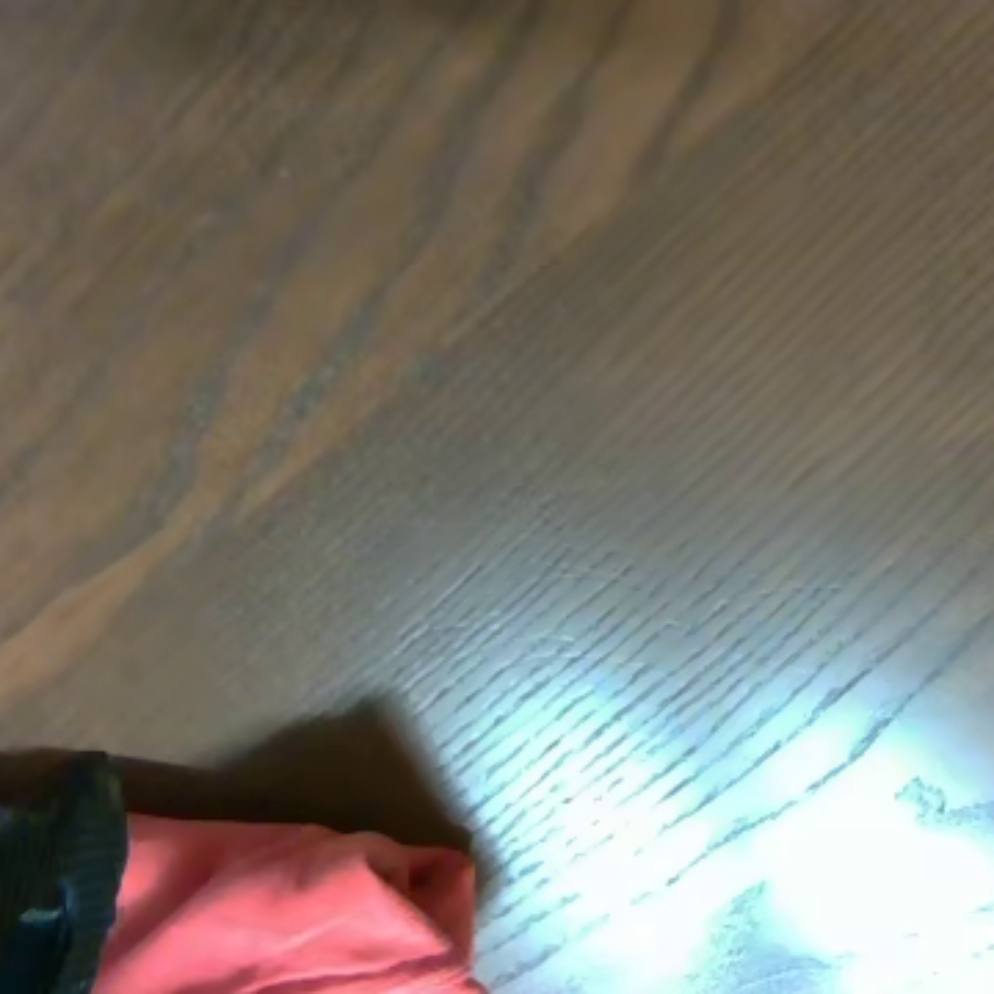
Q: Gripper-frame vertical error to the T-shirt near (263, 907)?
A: 0.148 m down
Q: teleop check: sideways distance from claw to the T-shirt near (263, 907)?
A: 0.087 m to the left
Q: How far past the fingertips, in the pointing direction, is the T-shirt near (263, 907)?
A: approximately 0.115 m
